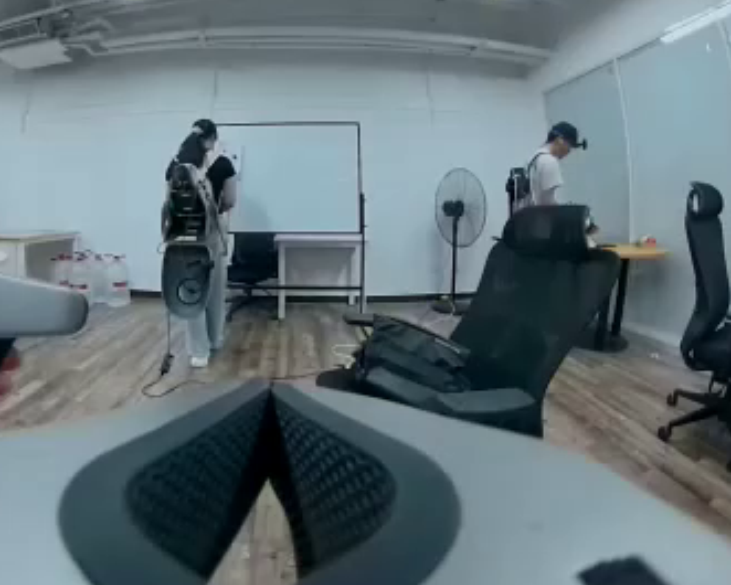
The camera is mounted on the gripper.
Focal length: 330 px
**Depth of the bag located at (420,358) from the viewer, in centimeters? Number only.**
104.8

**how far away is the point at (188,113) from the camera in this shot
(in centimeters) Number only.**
294.8

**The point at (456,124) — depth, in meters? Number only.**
3.683

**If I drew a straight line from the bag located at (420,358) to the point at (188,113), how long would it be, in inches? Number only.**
139.4

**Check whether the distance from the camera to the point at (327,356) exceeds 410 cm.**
no

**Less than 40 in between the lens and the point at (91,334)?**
no

